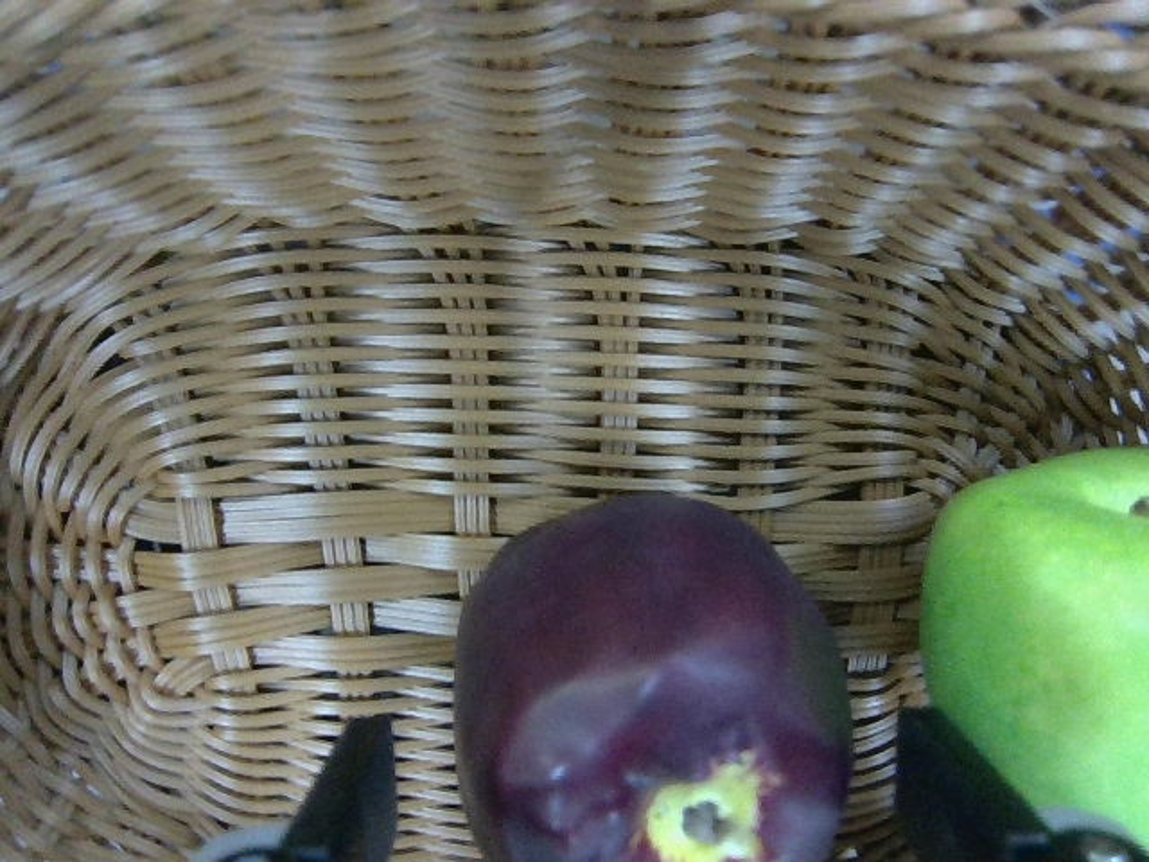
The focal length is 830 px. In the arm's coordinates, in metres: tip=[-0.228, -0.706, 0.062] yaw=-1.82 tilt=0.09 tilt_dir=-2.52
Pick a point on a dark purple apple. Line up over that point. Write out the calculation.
Dark purple apple: pixel (647, 683)
Where the gripper would land: (641, 737)
Offset right in the image ≈ -0.002 m
Offset up in the image ≈ 0.024 m
Image right, in the arm's axes = (cos(yaw), sin(yaw)) = (cos(-1.82), sin(-1.82)) = (-0.247, -0.969)
Image up, in the arm's axes = (-sin(yaw), cos(yaw)) = (0.969, -0.247)
Move = offset right × image right + offset up × image up = -0.002 × (-0.247, -0.969) + 0.024 × (0.969, -0.247) = (0.024, -0.004) m
Goal = tip + move = (-0.228, -0.706) + (0.024, -0.004) = (-0.204, -0.710) m
Length of the move = √(0.024² + (-0.004)²) = 0.024 m
Lined up before the move (within 0.02 m)? 0.024 ≥ 0.02, so no
